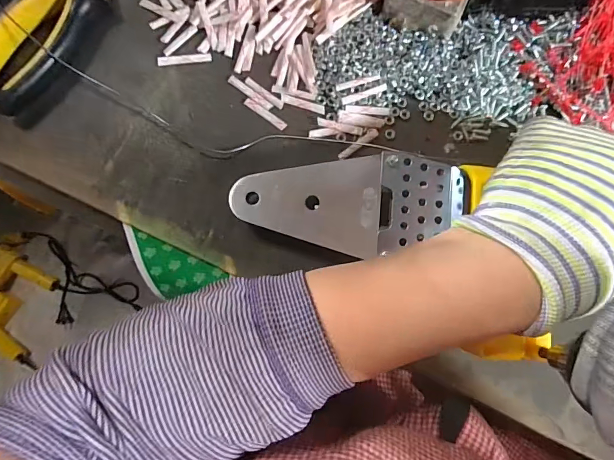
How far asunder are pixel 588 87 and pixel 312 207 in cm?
21.1

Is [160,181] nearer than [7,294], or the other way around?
[160,181]

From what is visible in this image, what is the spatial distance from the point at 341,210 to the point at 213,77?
133mm

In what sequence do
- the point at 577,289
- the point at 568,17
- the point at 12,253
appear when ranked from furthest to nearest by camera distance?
1. the point at 12,253
2. the point at 568,17
3. the point at 577,289

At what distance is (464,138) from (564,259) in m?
0.13

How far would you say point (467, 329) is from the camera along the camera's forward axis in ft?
0.58

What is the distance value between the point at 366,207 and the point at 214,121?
4.92 inches

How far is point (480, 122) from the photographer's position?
0.915 ft

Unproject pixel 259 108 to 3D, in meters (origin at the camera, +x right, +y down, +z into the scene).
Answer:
(-0.032, -0.085, 0.286)

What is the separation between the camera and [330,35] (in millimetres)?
283

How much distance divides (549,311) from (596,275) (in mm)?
29

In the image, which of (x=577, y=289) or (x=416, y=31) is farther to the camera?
(x=416, y=31)

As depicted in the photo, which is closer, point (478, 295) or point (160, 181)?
point (478, 295)

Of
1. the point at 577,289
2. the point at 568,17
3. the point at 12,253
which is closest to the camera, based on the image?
the point at 577,289

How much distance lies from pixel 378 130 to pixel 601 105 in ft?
0.52

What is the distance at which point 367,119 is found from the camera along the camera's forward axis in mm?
281

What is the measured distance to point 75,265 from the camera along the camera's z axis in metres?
1.05

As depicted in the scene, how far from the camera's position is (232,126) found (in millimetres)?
288

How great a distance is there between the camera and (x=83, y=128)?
0.28m

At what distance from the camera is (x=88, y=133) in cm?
28.4

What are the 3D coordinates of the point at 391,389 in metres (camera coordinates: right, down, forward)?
(0.071, 0.132, 0.332)

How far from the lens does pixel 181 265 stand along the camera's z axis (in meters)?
0.28

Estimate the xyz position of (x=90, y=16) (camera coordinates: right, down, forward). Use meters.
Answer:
(-0.141, -0.141, 0.279)
